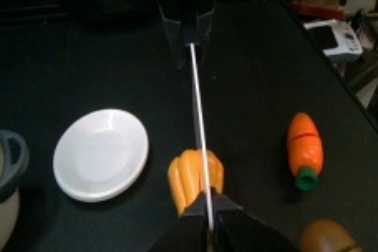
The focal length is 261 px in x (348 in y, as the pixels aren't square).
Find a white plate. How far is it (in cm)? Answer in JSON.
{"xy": [103, 151], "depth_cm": 31.1}
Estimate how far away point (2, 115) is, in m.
0.342
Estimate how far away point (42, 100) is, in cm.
36.0
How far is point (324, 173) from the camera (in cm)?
31.3
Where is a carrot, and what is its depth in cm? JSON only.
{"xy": [305, 146], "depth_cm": 28.8}
